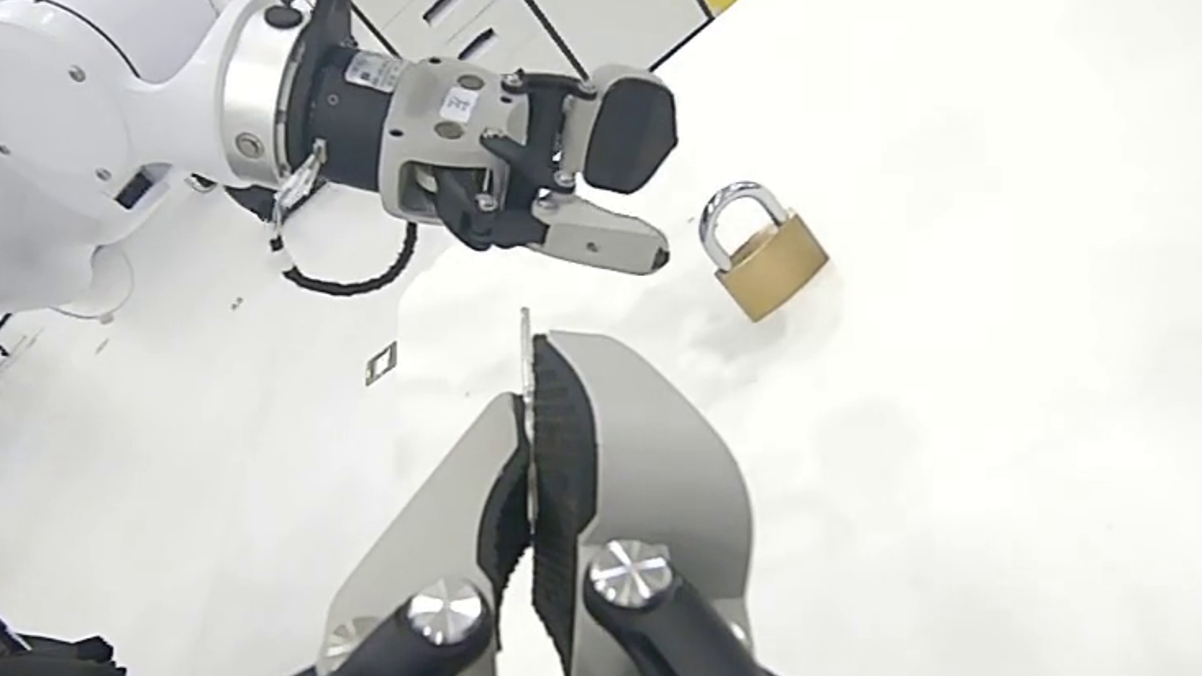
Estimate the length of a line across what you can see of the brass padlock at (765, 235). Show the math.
Physical span: about 4.3 cm
Edge pixels: (716, 275), (793, 213)
Apparent span = sqrt((793 - 716)^2 + (275 - 213)^2) = 99 px
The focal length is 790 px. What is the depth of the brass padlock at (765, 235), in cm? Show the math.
Distance from the camera = focal length * physical span / apparent span = 790 * 4.3 / 99 = 34.3 cm
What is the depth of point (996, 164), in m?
0.324
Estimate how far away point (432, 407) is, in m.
0.531
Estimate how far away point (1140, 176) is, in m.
0.276
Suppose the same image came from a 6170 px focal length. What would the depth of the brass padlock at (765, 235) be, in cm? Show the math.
Distance from the camera = focal length * physical span / apparent span = 6170 * 4.3 / 99 = 268.0 cm
